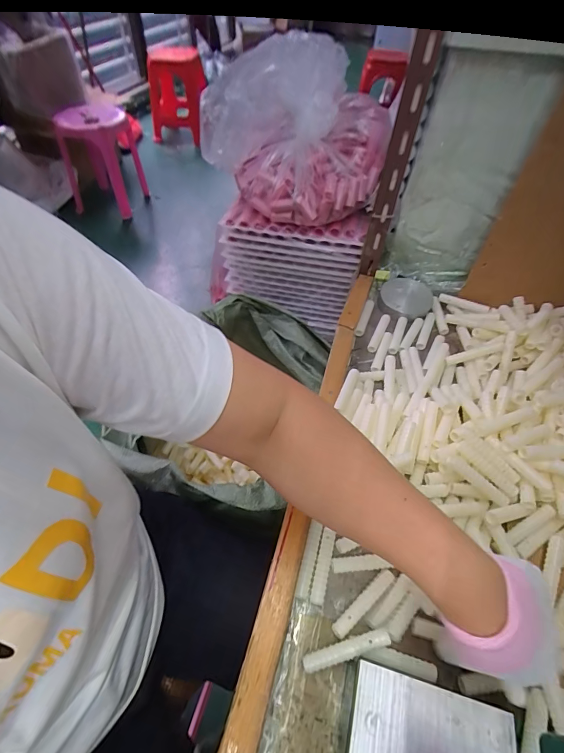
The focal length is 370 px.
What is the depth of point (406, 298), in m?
0.64
